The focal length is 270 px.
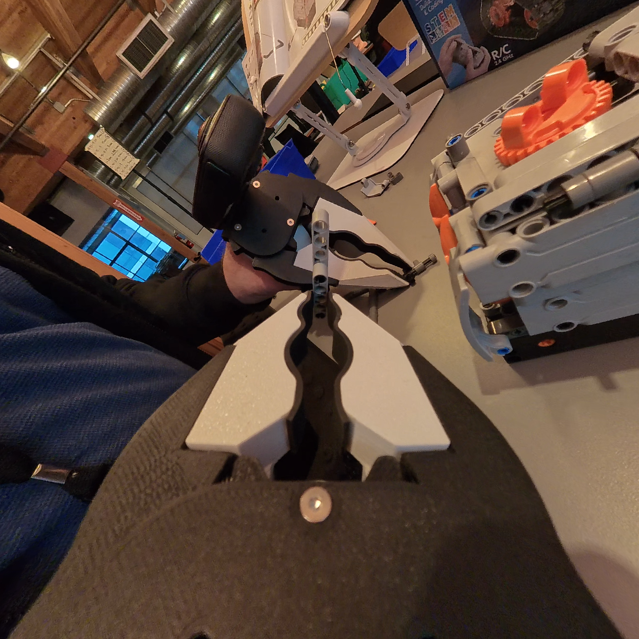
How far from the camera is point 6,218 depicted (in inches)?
24.33

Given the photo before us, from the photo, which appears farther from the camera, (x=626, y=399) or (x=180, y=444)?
(x=626, y=399)

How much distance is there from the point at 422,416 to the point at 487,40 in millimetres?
479

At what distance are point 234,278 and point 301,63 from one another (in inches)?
12.94

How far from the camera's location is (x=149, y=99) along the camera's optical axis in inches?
170.91

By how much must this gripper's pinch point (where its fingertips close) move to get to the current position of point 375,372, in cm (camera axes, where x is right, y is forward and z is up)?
(1.7, -6.9, -3.1)

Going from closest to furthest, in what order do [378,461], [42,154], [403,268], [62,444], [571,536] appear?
[378,461] < [571,536] < [62,444] < [403,268] < [42,154]

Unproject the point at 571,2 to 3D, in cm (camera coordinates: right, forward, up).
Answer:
(24.2, 25.8, 30.5)

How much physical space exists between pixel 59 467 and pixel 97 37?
580.5cm

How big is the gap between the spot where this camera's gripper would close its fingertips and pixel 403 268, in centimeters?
12.0

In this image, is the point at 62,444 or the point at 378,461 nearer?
the point at 378,461

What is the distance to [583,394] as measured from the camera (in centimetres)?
12.3

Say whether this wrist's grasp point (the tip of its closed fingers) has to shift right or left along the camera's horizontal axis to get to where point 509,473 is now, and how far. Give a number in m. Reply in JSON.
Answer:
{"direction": "right", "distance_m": 0.041}

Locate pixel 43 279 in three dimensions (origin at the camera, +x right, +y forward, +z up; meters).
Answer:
(-0.241, 0.234, 0.035)

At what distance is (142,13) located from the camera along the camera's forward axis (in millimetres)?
3724

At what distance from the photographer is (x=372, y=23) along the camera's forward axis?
1.50 meters

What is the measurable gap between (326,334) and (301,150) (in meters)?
2.84

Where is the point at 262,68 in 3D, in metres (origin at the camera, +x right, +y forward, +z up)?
(-0.090, 0.423, 0.397)

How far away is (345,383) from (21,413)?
0.21 metres

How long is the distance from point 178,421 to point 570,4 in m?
0.47

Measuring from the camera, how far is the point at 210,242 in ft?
1.97

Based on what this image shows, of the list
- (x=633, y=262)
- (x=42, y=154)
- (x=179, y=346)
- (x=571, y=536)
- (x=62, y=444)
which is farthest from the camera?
(x=42, y=154)

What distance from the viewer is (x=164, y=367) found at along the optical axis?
0.856ft

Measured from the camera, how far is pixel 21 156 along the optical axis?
3.79 metres

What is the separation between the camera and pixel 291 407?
72mm

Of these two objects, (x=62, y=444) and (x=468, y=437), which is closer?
(x=468, y=437)

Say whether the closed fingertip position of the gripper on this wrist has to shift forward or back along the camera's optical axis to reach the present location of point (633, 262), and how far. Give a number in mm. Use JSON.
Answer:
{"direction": "back", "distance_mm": 72}
